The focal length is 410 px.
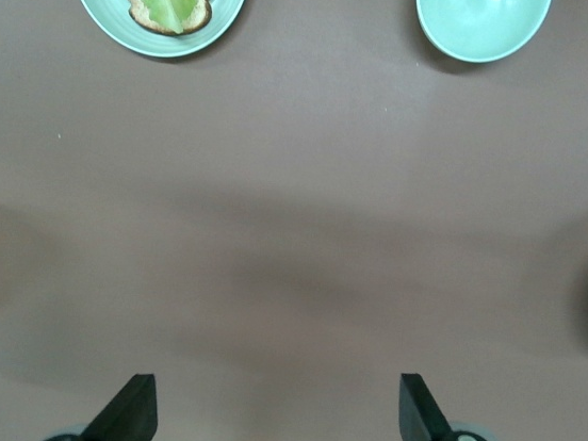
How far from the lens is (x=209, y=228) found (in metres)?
0.533

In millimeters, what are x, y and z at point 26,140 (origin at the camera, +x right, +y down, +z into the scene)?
(-337, -101, 525)

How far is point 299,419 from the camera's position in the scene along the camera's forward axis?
0.586 m

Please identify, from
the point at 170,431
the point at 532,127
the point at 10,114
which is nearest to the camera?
the point at 532,127

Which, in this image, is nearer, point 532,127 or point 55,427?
point 532,127

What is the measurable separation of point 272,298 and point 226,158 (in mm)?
192

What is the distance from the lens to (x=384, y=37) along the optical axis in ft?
1.544

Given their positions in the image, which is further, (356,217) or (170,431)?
(170,431)

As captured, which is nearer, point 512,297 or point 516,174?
point 516,174

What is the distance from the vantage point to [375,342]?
0.552 metres

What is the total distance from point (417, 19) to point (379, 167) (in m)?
0.171

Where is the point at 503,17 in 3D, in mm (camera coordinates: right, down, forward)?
(228, -221, 444)

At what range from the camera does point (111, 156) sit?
0.522 meters

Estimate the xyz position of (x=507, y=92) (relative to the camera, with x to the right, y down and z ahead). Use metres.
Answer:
(0.249, -0.150, 0.474)

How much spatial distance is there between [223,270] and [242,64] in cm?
25.6

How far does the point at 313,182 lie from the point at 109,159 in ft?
0.847

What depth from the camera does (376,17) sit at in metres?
0.467

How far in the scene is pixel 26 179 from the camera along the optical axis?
53.7cm

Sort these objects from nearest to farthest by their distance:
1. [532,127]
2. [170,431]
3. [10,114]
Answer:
[532,127], [10,114], [170,431]

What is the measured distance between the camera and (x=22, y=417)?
618mm

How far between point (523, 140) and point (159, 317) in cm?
51.9

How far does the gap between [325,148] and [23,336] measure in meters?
0.497

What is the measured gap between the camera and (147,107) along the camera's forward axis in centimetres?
50.6
